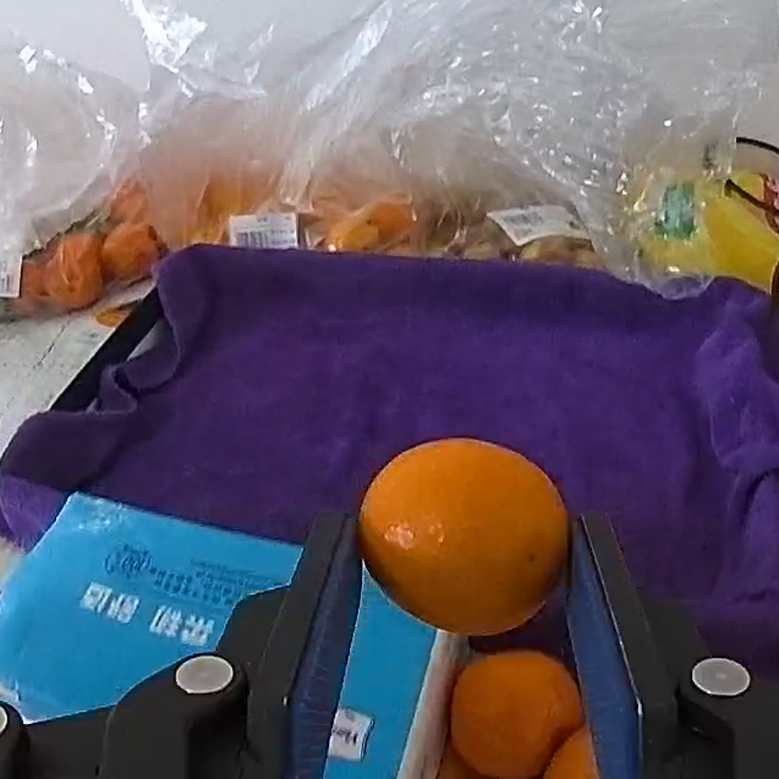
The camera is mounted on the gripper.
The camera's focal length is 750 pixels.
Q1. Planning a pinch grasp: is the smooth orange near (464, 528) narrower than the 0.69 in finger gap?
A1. no

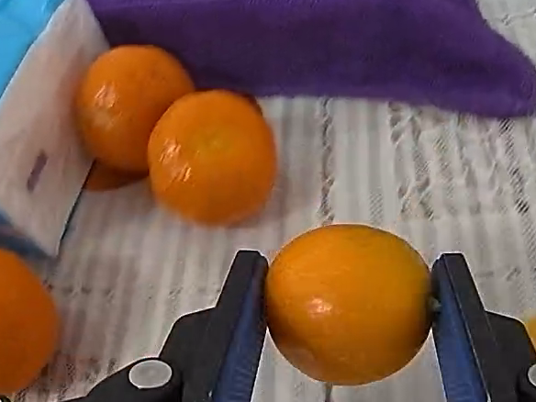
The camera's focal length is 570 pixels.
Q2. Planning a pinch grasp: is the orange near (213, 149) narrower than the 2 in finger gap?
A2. yes

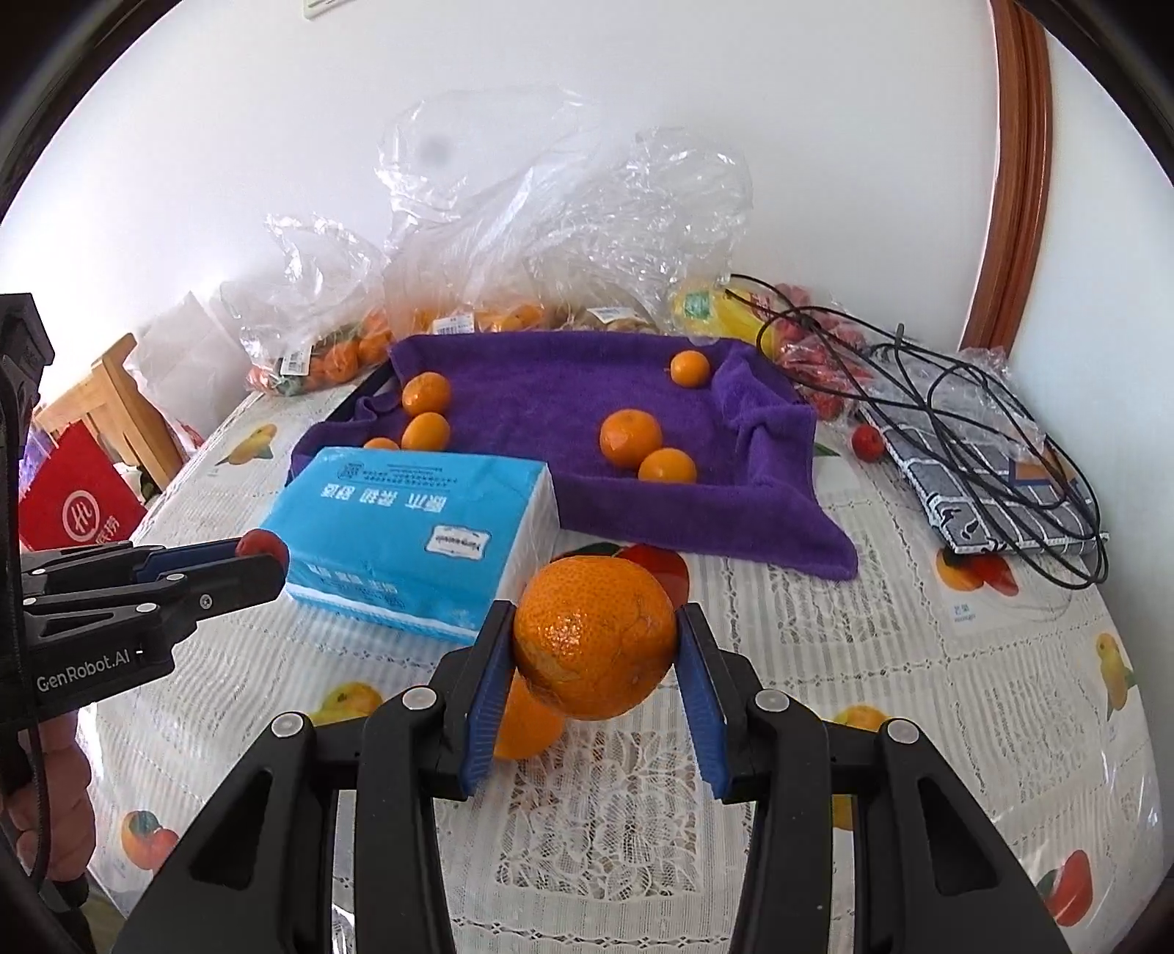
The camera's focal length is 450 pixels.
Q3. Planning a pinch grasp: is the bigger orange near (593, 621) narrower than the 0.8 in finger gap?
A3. no

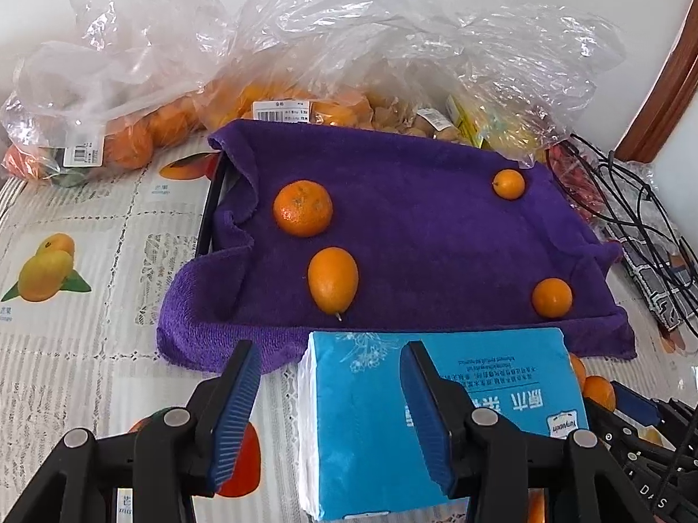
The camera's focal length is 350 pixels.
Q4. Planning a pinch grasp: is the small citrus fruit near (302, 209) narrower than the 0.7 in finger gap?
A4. no

